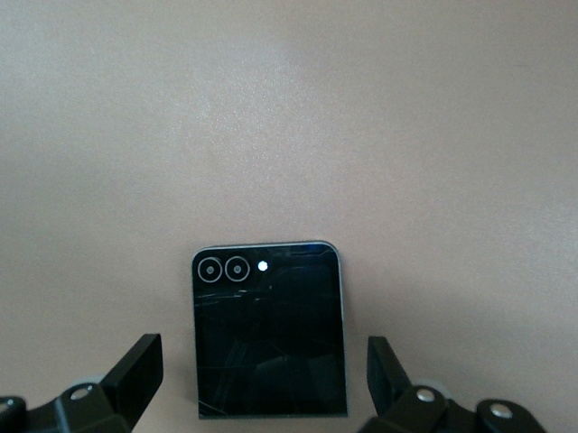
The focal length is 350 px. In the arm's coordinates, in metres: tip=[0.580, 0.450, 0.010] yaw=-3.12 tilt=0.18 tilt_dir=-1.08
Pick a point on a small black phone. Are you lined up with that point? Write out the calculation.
Small black phone: at (267, 306)
Where the gripper would land: (269, 342)
Error right in the picture ≈ -0.001 m
Error up in the picture ≈ 0.018 m
Picture right, in the arm's axes = (cos(yaw), sin(yaw)) = (cos(-3.12), sin(-3.12)) = (-1.000, -0.022)
Picture up, in the arm's axes = (-sin(yaw), cos(yaw)) = (0.022, -1.000)
Move = error right · picture right + error up · picture up = -0.001 · (-1.000, -0.022) + 0.018 · (0.022, -1.000) = (0.001, -0.018) m
Target = tip + move = (0.580, 0.450) + (0.001, -0.018) = (0.581, 0.432) m
Length of the move = √(0.001² + (-0.018)²) = 0.018 m
Lined up (within 0.02 m)? 0.018 < 0.02, so yes
